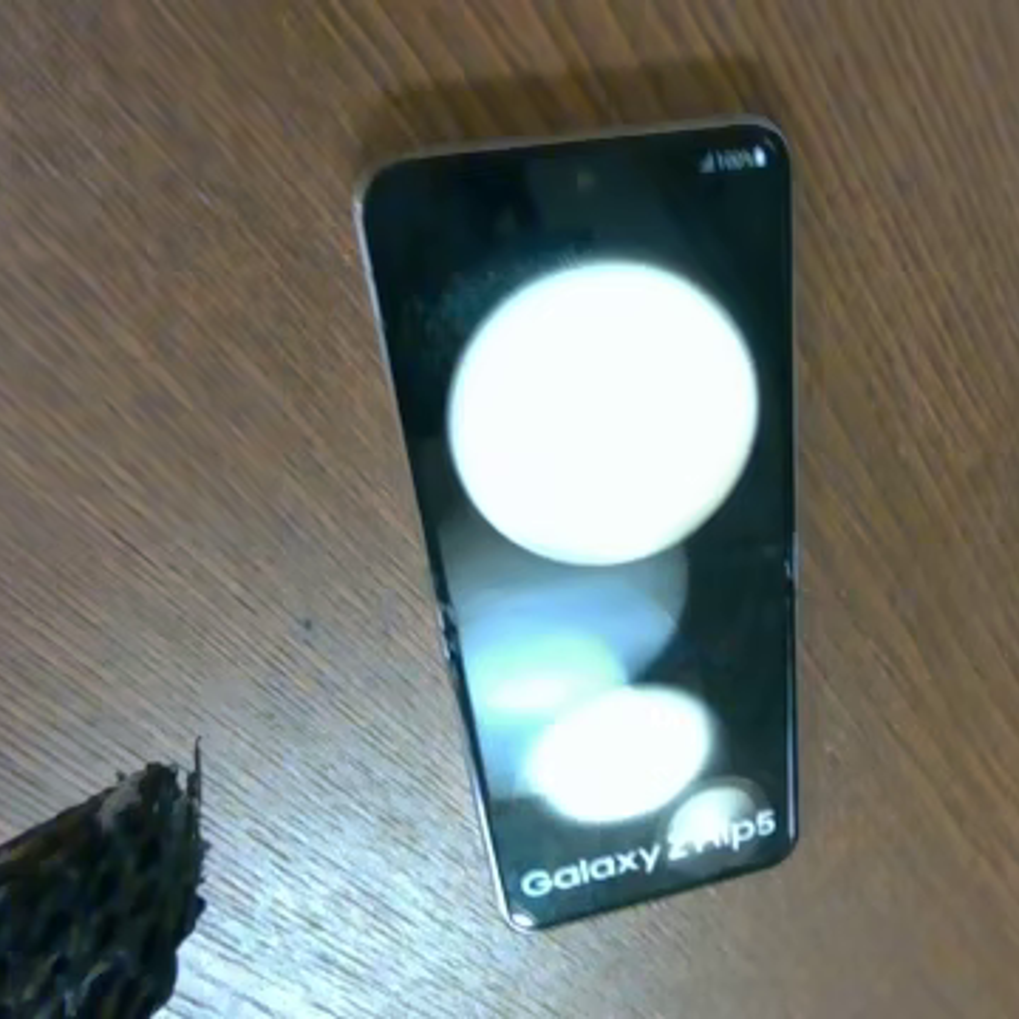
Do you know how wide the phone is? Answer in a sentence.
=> A grasp on the phone requires a jaw opening of about 0.071 m.
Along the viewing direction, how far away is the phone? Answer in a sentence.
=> Along the camera's viewing axis, the phone is 0.152 m out.
